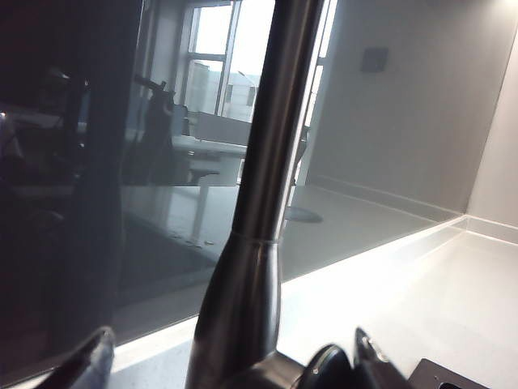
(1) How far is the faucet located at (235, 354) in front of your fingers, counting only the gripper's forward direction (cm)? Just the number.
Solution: 4.9
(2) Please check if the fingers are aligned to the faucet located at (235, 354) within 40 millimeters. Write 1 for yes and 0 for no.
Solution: 0
